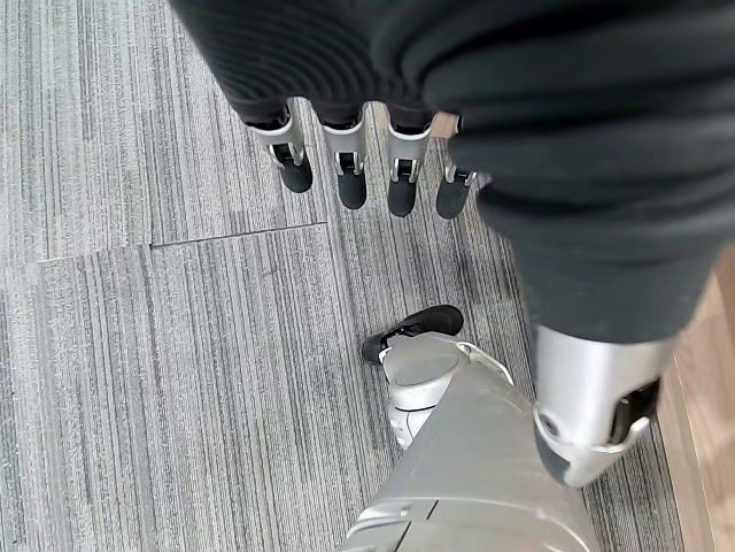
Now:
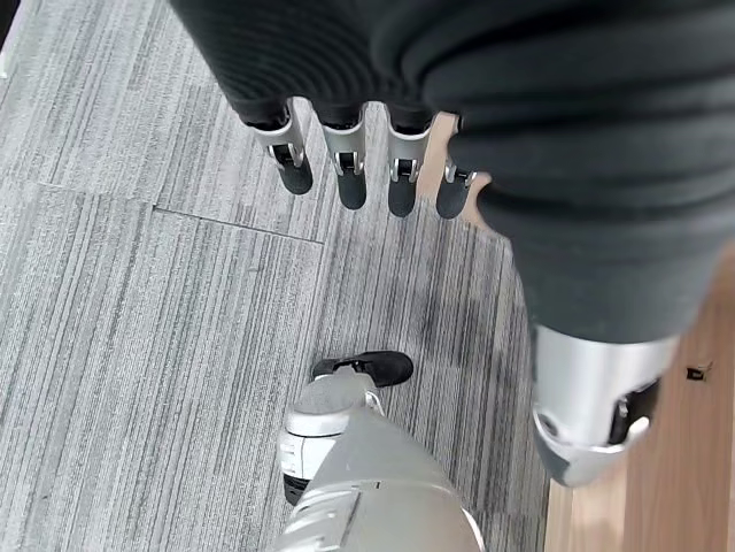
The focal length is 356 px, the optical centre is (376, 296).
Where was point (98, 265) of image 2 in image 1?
[120, 320]
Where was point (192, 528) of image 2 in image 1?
[301, 540]
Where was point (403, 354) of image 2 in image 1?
[448, 306]
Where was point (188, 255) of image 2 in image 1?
[201, 281]
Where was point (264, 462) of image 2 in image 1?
[347, 456]
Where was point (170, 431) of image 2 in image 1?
[246, 455]
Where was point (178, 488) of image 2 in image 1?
[274, 506]
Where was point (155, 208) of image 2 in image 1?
[152, 247]
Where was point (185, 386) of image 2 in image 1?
[244, 408]
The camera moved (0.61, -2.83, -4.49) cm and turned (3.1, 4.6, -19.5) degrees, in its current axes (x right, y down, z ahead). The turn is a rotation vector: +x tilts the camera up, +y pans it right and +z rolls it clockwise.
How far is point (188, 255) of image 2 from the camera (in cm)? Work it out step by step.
Match in image 1: (201, 281)
Lens distortion: small
With the camera's turn undone = (201, 281) rotated by (-3.1, -4.6, 19.5) degrees = (178, 235)
Shift in y = 235 - 255 = -20 px
Pixels from centre = 235 - 296 = -61 px
Depth = (focal length * move down - pixels from centre * move ahead) / shift = (356 * (-2.83) - (-61) * (-4.49)) / (-20) = (-1007.48 - 273.89) / (-20) = -1281.37 / (-20) = 64.1 cm
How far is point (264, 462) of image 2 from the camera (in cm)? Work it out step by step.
Match in image 1: (347, 456)
Lens distortion: small
With the camera's turn undone = (347, 456) rotated by (-3.1, -4.6, 19.5) degrees = (260, 457)
Shift in y = 457 - 462 = -5 px, too small to triangulate
Depth by eye ~ 61.1 cm
